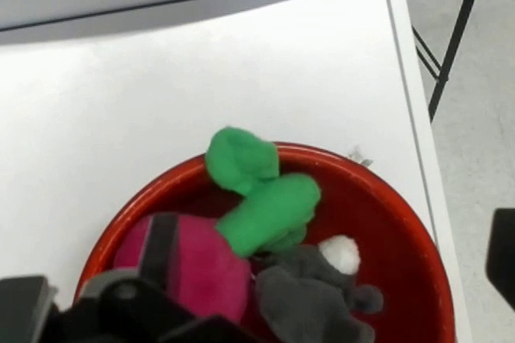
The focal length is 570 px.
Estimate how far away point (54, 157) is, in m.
0.270
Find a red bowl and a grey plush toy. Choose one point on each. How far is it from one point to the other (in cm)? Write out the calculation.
Red bowl: at (364, 212), depth ≈ 24.8 cm
Grey plush toy: at (309, 295), depth ≈ 23.6 cm
Difference in the image plane ≈ 4.2 cm
Depth difference = 24.8 − 23.6 = 1.2 cm
Straight-line distance = √(difference in the image plane² + depth difference²) = √(4.2² + 1.2²) = 4.4 cm
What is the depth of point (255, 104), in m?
0.285
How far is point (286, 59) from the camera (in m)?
0.287
